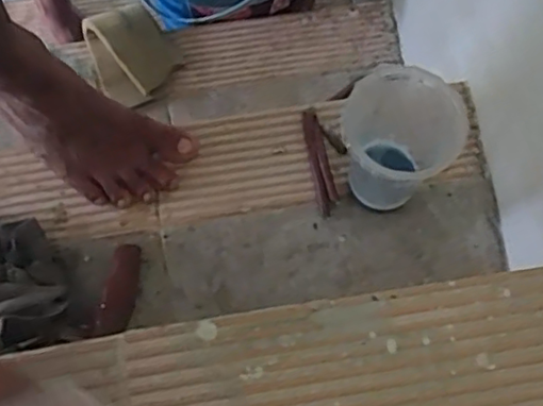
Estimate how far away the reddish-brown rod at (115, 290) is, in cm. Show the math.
Edge pixels: (134, 244), (108, 336)
Physical span ≈ 8.5 cm
Apparent span = √((134 − 108)² + (336 − 244)²) = 96 px
Focal length ≈ 640 px
Depth = focal length × physical span / apparent span = 640 × 8.5 / 96 = 56.7 cm
